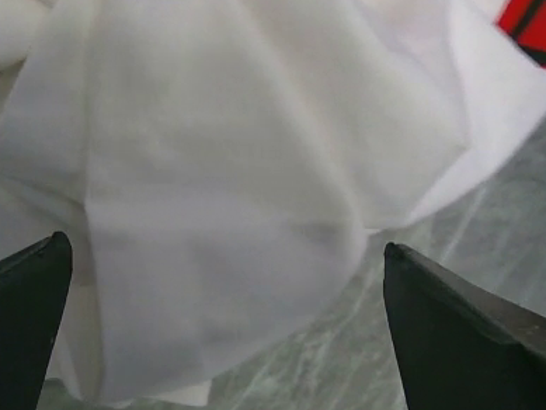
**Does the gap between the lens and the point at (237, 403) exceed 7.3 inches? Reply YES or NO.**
YES.

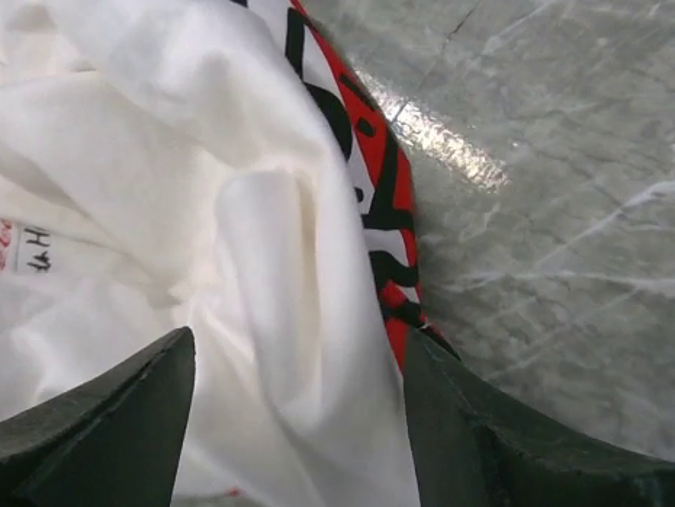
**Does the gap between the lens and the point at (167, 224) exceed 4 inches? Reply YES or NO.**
YES.

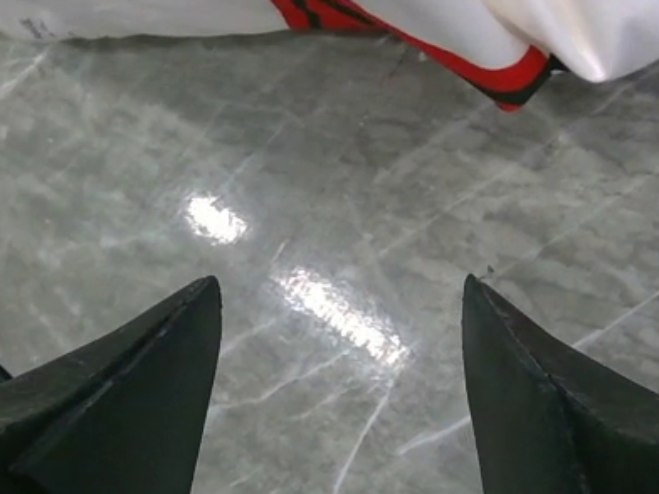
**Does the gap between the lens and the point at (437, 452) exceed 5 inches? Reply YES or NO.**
YES.

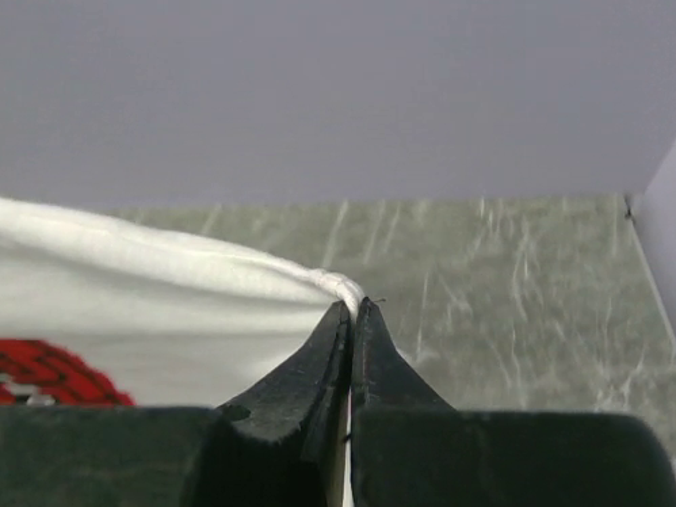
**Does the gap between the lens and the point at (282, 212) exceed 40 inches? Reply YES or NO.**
NO.

